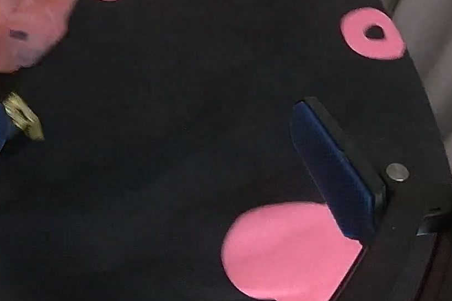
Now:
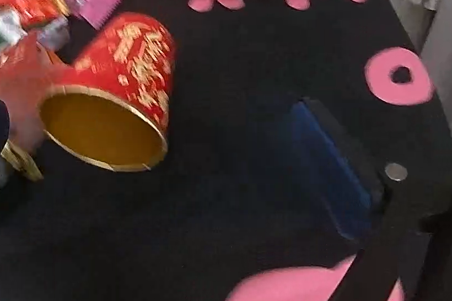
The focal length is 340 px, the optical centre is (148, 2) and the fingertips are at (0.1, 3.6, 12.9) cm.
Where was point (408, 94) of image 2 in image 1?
[382, 49]
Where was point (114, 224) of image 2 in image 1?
[108, 165]
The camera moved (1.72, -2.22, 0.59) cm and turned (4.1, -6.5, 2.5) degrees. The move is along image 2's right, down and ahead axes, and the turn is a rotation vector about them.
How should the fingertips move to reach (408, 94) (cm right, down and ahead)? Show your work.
Match in image 1: (382, 49)
Lens distortion: too large to triangulate
Estimated depth ≈ 17.8 cm
Right of the camera ≈ 18.1 cm
Down from the camera ≈ 6.4 cm
Offset = (right, down, depth) − fingertips = (18.1, 6.4, 17.8) − (0.1, 3.6, 12.9) = (18.0, 2.8, 4.9) cm
Would the fingertips close on that exact spot? no
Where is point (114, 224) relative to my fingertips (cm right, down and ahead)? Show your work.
Match in image 1: (108, 165)
Lens distortion: large, but it mostly cancels out here
With the camera's turn undone = (108, 165) rotated by (-4.1, 6.5, -2.5) degrees = (154, 196)
Shift in x = 154 − 114 = 40 px
Pixels from centre = 154 − 148 = 6 px
Depth = (focal length × move right − pixels from centre × move ahead) / shift = (340 × 1.72 − 6 × 0.59) / 40 = (584.8 − 3.54) / 40 = 581.26 / 40 = 14.5 cm
Right of the camera ≈ -1.7 cm
Down from the camera ≈ 11.3 cm
Offset = (right, down, depth) − fingertips = (-1.7, 11.3, 14.5) − (0.1, 3.6, 12.9) = (-1.8, 7.7, 1.6) cm
Would the fingertips close on that exact spot? no
